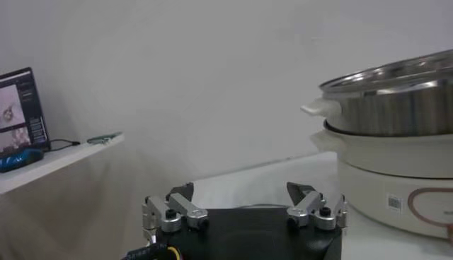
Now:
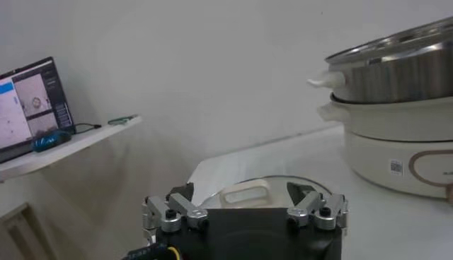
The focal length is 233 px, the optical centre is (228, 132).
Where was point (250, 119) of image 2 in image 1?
[239, 141]
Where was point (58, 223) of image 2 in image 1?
[20, 249]
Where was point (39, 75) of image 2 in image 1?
[14, 86]
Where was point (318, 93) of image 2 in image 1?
[308, 118]
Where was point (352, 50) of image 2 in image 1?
[346, 78]
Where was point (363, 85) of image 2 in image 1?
[360, 116]
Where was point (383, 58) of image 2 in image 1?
[379, 91]
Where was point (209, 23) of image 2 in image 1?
[200, 43]
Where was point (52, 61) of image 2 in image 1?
[30, 71]
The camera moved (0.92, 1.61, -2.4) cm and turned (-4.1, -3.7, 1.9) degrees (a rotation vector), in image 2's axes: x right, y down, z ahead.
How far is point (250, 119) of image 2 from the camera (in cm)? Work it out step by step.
In image 1: (239, 141)
Lens distortion: small
Without the rotation = (239, 141) rotated by (4.1, 3.7, -1.9) degrees = (254, 124)
Parallax in y = 124 - 119 = 5 px, too small to triangulate
Estimated depth: about 74.8 cm
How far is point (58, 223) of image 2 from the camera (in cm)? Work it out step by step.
In image 1: (20, 249)
Lens distortion: small
Without the rotation = (20, 249) rotated by (4.1, 3.7, -1.9) degrees = (55, 229)
Parallax in y = 229 - 223 = 6 px, too small to triangulate
Estimated depth: about 100.7 cm
